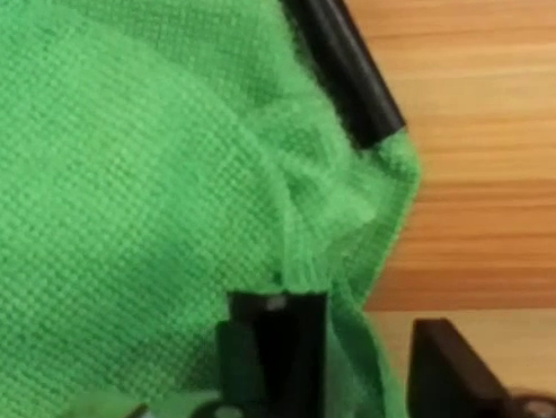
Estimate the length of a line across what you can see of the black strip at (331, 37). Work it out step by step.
Real size ≈ 1.1 cm
Endpoints: (306, 50), (356, 25)
Apparent size = √((356 - 306)² + (50 - 25)²) = 56 px
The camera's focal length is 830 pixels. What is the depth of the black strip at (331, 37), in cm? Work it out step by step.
Depth = focal length × real size / apparent size = 830 × 1.1 / 56 = 16.3 cm
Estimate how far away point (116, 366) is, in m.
0.171
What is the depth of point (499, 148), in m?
0.185
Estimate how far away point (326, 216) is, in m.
0.175
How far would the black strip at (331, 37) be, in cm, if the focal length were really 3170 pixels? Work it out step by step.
Depth = focal length × real size / apparent size = 3170 × 1.1 / 56 = 62.3 cm
